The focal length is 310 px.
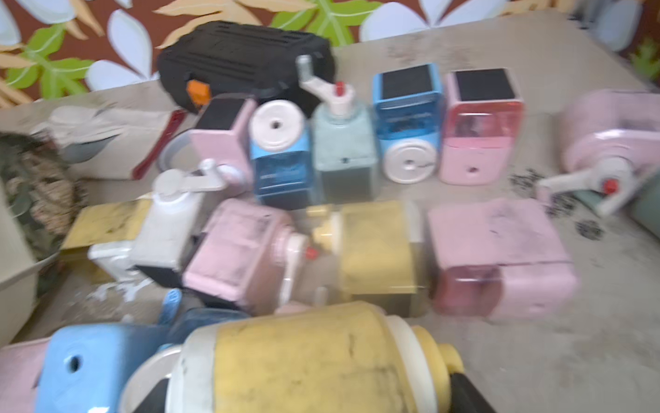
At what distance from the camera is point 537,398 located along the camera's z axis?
0.205 meters

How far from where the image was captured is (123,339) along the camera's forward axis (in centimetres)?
17.3

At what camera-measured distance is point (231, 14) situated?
19.53 inches

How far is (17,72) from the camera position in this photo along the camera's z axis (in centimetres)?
52.9

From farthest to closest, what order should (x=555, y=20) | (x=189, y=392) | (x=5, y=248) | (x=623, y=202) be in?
(x=555, y=20), (x=623, y=202), (x=5, y=248), (x=189, y=392)

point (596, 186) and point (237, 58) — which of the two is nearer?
point (596, 186)

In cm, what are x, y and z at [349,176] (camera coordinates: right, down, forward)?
(1.6, -2.4, 27.5)

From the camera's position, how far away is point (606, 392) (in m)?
0.204

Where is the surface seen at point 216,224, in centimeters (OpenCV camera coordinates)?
(-9.2, 1.3, 24.5)

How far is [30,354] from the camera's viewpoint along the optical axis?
0.195 meters

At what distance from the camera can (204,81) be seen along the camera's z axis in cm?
37.8

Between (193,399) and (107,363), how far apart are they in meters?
0.140

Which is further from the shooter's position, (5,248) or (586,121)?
(586,121)

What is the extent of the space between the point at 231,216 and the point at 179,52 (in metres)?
0.308

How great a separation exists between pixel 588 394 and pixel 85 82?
2.539ft

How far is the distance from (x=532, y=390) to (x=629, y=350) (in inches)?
2.74

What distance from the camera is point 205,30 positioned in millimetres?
462

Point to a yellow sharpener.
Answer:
(308, 386)
